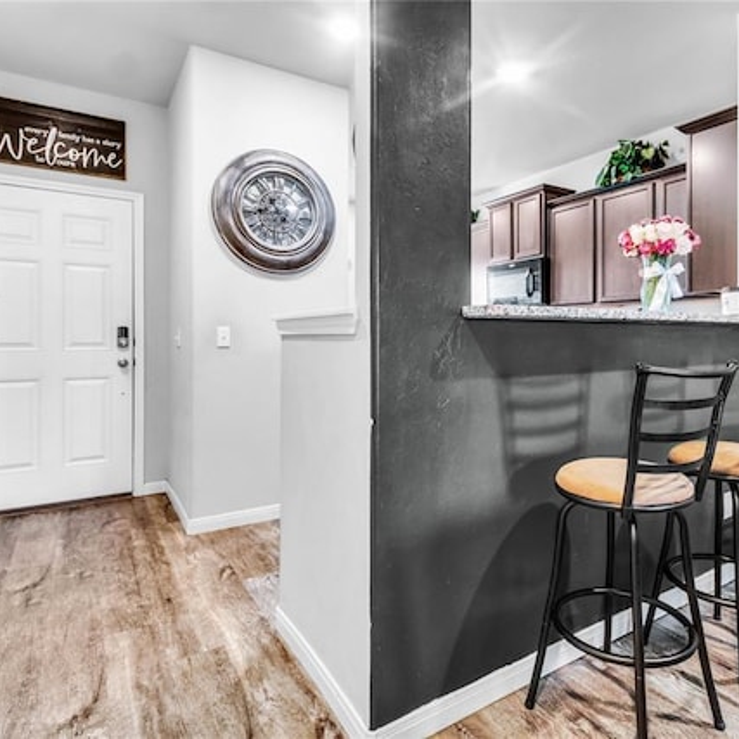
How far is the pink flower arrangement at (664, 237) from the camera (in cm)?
233.6
